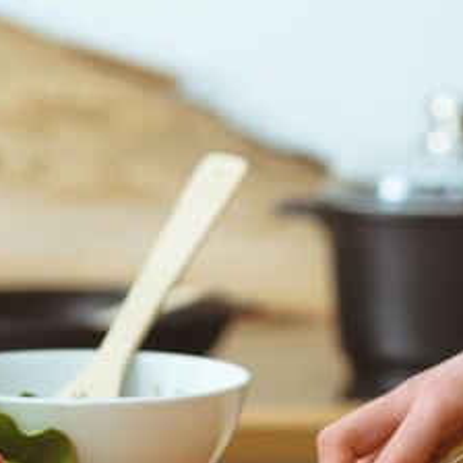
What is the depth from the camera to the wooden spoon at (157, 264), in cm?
134.2
